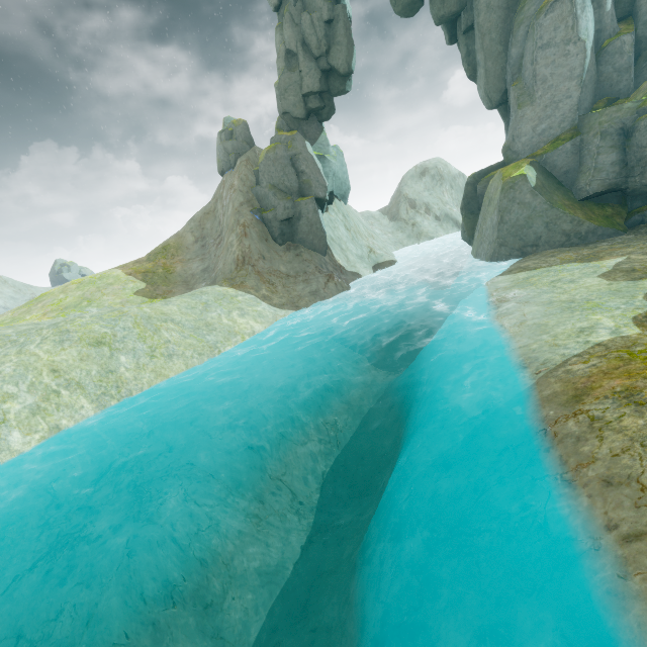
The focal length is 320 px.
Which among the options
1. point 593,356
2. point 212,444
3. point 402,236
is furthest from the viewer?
point 402,236

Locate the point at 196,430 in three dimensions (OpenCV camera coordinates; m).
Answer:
(-5.53, 4.65, 14.09)

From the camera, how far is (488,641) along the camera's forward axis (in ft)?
14.8

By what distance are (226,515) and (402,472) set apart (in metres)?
6.86

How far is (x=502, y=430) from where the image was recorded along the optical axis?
704cm

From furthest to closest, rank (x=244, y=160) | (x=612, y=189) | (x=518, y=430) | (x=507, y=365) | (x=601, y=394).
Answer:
(x=244, y=160)
(x=612, y=189)
(x=507, y=365)
(x=518, y=430)
(x=601, y=394)

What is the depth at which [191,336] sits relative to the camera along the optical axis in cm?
1859

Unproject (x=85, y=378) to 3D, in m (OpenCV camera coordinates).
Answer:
(-10.87, 2.51, 14.77)

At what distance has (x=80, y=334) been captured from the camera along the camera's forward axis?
636 inches

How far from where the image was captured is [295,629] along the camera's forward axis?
971 cm

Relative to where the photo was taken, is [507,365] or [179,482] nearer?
[507,365]

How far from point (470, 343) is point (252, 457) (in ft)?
32.9

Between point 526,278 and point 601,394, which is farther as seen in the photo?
point 526,278

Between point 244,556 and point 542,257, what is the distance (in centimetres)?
2054

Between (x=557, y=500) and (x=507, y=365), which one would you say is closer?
(x=557, y=500)

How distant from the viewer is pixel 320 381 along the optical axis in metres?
18.5

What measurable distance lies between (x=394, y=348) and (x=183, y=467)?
17371 mm

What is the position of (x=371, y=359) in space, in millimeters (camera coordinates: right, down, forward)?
(3379, 2526, 22766)

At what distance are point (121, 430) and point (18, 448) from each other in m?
3.27

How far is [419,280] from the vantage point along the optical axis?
35.6m

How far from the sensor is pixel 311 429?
16.5 metres

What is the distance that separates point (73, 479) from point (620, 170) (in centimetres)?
3028

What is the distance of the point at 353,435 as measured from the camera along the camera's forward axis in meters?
16.9
